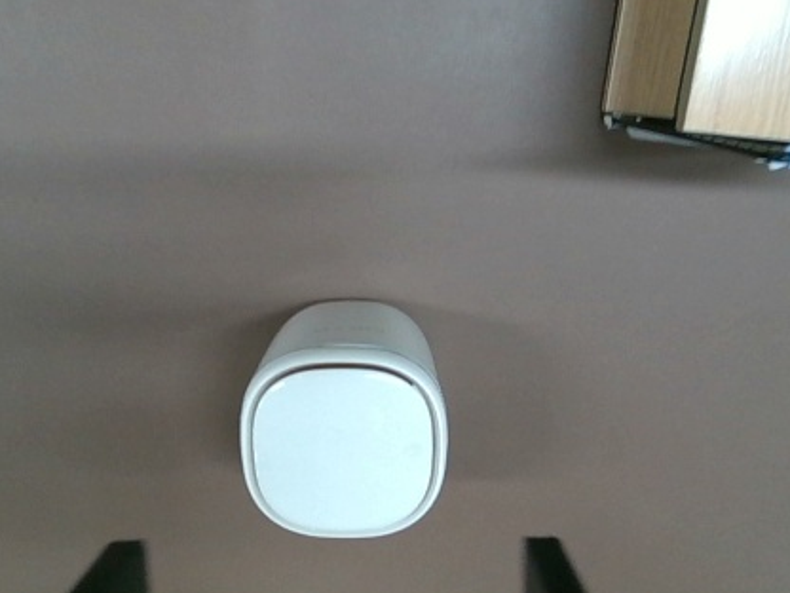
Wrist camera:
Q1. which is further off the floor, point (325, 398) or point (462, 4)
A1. Point (325, 398).

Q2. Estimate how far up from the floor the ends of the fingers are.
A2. About 16.7 inches.

